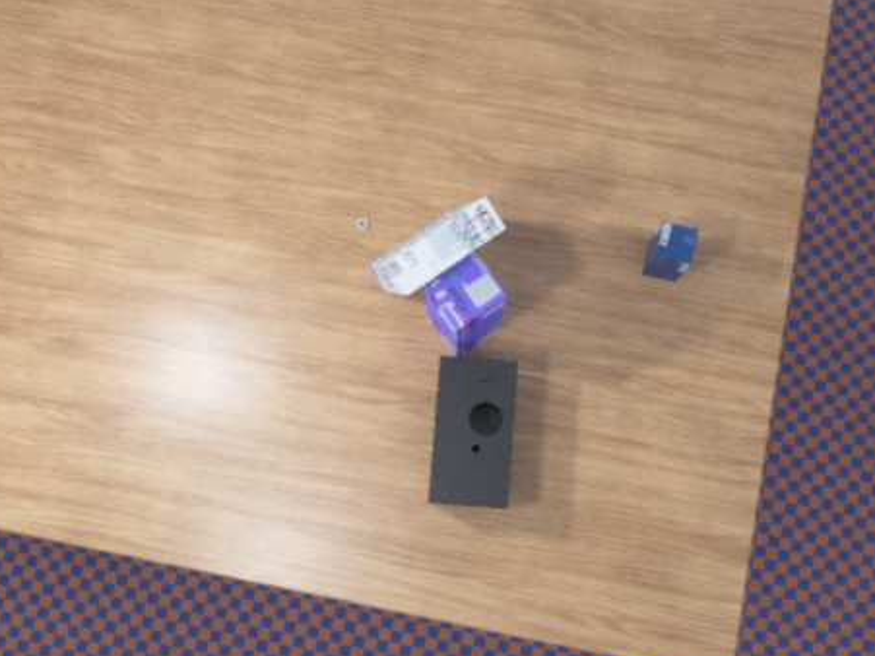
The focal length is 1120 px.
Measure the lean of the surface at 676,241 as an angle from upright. 90 degrees
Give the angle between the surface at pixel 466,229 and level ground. 15 degrees
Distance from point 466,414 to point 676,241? 245 millimetres
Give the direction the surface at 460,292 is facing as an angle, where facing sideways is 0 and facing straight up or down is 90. 90 degrees
